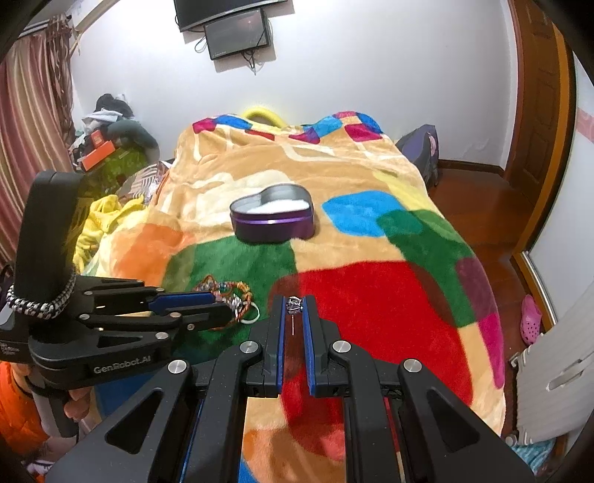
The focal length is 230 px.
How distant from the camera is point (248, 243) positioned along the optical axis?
26.5cm

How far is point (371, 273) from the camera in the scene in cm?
19.2

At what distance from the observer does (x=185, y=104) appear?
1.342m

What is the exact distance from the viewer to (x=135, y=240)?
0.262 m

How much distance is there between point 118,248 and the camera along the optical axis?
0.813 ft

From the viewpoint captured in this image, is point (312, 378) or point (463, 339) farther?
point (463, 339)

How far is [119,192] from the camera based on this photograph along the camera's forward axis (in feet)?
3.488

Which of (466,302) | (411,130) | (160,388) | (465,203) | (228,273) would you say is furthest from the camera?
(411,130)

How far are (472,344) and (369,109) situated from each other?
1.579m

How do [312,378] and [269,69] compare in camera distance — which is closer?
[312,378]

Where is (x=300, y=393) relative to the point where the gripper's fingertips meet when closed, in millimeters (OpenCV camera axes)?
(6, 67, 7)

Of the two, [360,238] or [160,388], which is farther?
[360,238]

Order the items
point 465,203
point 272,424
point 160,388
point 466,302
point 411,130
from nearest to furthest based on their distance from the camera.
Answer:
1. point 160,388
2. point 272,424
3. point 466,302
4. point 465,203
5. point 411,130

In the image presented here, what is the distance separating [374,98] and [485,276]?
4.909 feet

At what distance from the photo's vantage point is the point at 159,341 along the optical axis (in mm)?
97

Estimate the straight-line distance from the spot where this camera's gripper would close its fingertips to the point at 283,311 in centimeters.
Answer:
2.6

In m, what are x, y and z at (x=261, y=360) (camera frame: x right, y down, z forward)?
(-0.010, 0.041, 0.076)

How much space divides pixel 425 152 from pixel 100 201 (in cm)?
167.8

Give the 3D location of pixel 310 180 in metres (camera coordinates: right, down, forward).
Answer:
(0.034, -0.106, 0.361)

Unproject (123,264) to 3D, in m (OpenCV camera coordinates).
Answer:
(-0.203, 0.023, 0.227)

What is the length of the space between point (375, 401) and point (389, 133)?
172.9cm

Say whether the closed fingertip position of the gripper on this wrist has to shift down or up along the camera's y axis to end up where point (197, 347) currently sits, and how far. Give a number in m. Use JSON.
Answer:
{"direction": "down", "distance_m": 0.048}

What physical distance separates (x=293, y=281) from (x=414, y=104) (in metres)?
1.657

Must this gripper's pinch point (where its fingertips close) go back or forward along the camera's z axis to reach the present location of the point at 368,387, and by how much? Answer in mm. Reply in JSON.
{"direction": "back", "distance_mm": 71}

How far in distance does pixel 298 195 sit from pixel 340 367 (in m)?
0.249

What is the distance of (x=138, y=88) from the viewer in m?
1.198

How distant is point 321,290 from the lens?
19.3cm
